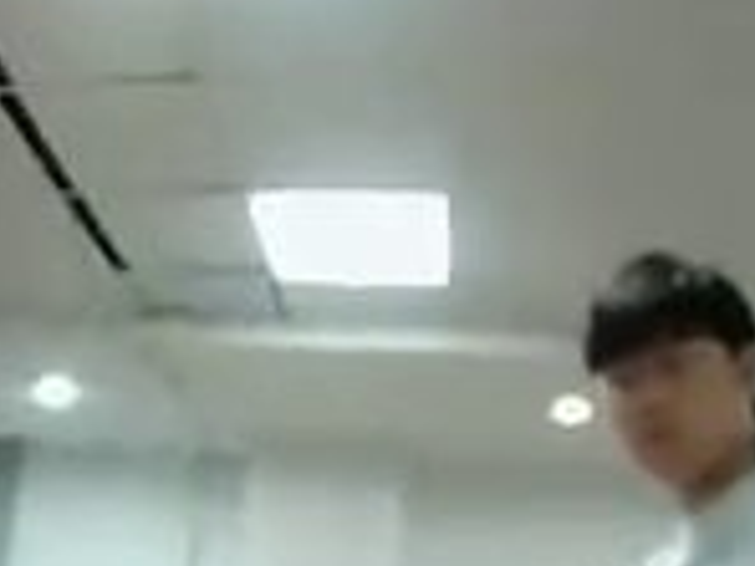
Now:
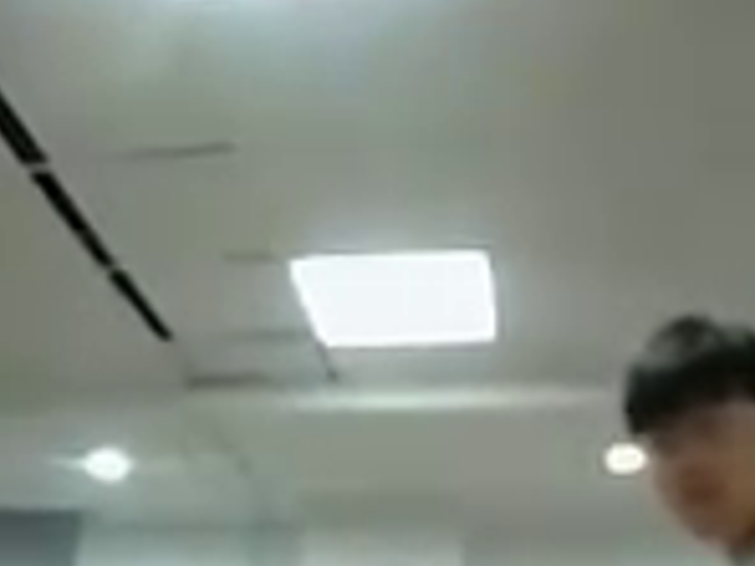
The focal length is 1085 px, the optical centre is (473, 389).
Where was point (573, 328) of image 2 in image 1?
[527, 277]
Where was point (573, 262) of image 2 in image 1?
[533, 209]
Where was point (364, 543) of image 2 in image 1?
[307, 481]
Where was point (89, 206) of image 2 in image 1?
[51, 130]
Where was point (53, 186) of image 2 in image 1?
[17, 108]
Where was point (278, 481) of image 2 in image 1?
[223, 416]
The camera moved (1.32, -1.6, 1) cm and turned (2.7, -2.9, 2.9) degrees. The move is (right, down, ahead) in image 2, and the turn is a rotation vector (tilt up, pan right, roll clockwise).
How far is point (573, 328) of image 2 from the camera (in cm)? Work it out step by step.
In image 1: (527, 277)
Lens distortion: small
Corrected for the turn = (527, 277) rotated by (-2.7, 2.9, -2.9) degrees = (577, 324)
Parallax in x = 577 - 573 = 4 px, too small to triangulate
Depth by eye ≈ 373.7 cm
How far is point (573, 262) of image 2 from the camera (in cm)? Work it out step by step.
In image 1: (533, 209)
Lens distortion: small
Corrected for the turn = (533, 209) rotated by (-2.7, 2.9, -2.9) degrees = (580, 256)
Parallax in x = 580 - 573 = 7 px, too small to triangulate
Depth by eye ≈ 330.0 cm
